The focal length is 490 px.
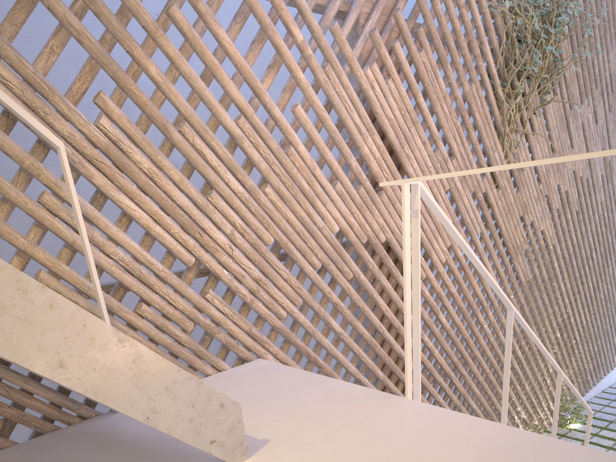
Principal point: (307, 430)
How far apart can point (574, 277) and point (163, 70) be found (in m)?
3.14

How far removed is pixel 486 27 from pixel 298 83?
129 centimetres

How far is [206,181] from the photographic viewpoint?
1.42 meters

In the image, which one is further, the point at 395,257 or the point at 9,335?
the point at 395,257

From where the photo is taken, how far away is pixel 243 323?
1.60m

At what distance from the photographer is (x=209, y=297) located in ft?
4.89

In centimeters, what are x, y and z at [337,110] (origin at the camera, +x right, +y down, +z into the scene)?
(10, -110, 170)

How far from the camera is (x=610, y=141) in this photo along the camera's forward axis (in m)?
3.65

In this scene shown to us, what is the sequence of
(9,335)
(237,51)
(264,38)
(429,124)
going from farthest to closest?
(429,124)
(264,38)
(237,51)
(9,335)

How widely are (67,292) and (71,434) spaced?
0.34 m

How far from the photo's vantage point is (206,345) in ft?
5.20

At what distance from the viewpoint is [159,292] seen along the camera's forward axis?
137 cm

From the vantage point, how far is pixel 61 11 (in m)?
1.07

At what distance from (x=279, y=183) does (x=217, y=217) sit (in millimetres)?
272

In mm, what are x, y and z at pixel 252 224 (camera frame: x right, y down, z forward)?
(-174, -642, 1544)

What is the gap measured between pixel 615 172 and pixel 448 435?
4091 mm

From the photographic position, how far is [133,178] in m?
1.26

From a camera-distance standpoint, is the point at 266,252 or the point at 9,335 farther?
the point at 266,252

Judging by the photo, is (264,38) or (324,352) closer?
(264,38)

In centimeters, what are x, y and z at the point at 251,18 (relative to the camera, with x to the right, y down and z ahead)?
(-34, -247, 297)

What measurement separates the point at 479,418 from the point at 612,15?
3.69 meters

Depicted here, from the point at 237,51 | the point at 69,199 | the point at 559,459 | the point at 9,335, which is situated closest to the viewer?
the point at 9,335

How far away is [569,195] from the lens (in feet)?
10.9
